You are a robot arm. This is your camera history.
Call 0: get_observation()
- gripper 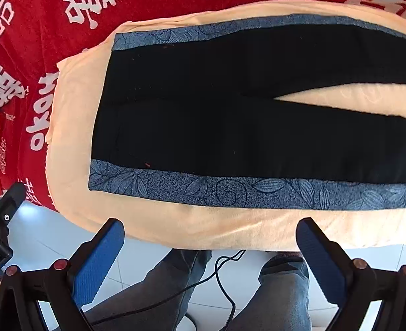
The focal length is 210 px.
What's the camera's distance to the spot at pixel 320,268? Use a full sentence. In camera coordinates, the spot at pixel 320,268 has a depth of 3.3 inches.
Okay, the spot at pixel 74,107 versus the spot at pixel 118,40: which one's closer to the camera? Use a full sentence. Between the spot at pixel 74,107 and the spot at pixel 118,40, the one closer to the camera is the spot at pixel 118,40.
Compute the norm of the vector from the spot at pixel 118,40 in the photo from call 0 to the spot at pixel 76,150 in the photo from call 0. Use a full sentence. The estimated distance from the spot at pixel 76,150 in the photo from call 0 to the spot at pixel 118,40 in the photo from call 0 is 10.9 inches.
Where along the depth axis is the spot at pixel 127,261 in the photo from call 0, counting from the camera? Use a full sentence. Looking through the camera, the spot at pixel 127,261 in the photo from call 0 is about 37.3 inches away.
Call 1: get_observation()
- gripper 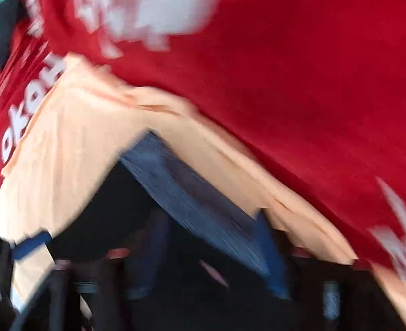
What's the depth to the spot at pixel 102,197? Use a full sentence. From where the picture was taken, the spot at pixel 102,197 is about 7.4 inches away.
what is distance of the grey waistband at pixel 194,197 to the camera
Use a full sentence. Relative to the camera, the grey waistband at pixel 194,197 sits at a depth of 6.5 inches.
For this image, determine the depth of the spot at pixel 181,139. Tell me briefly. The spot at pixel 181,139 sits 7.2 inches from the camera.
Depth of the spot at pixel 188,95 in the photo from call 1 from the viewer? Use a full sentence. Relative to the camera, the spot at pixel 188,95 in the photo from call 1 sits at a depth of 6.8 inches.
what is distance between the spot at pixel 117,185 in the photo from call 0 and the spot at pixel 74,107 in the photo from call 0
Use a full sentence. The vector from the spot at pixel 117,185 in the photo from call 0 to the spot at pixel 74,107 in the photo from call 0 has a length of 11.0 inches.
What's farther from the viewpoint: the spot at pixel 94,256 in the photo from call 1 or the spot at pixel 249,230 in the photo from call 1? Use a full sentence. Between the spot at pixel 94,256 in the photo from call 1 and the spot at pixel 249,230 in the photo from call 1, the greater distance from the camera belongs to the spot at pixel 94,256 in the photo from call 1.
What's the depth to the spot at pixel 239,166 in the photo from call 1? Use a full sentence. The spot at pixel 239,166 in the photo from call 1 appears at a camera distance of 6.5 inches.
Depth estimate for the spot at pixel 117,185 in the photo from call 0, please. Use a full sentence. The spot at pixel 117,185 in the photo from call 0 appears at a camera distance of 13.6 inches.
